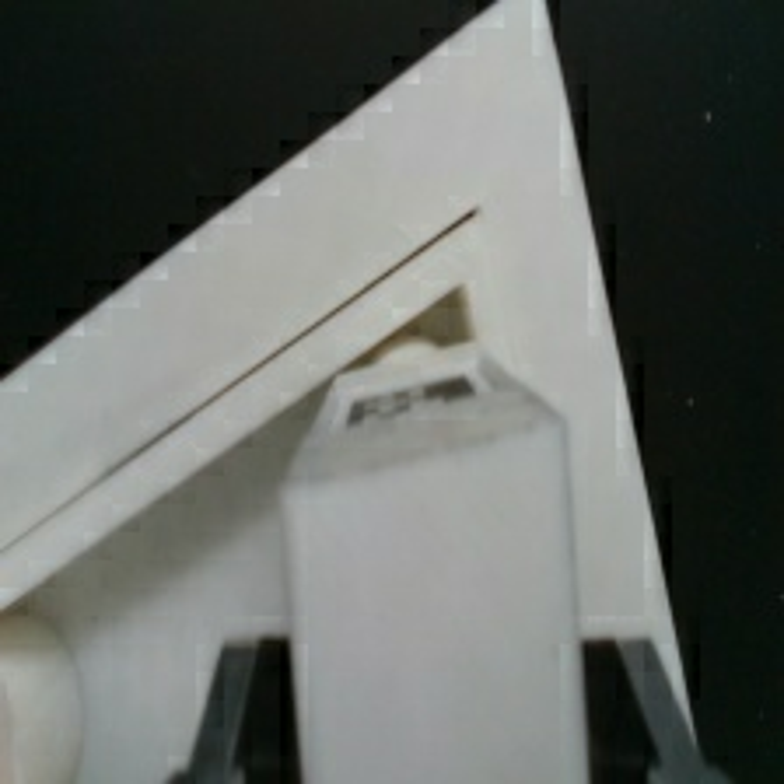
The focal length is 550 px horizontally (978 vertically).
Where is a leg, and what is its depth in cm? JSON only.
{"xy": [421, 579], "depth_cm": 5.9}
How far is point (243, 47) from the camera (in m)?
0.14
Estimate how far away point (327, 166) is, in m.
0.12
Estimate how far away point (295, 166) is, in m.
0.12
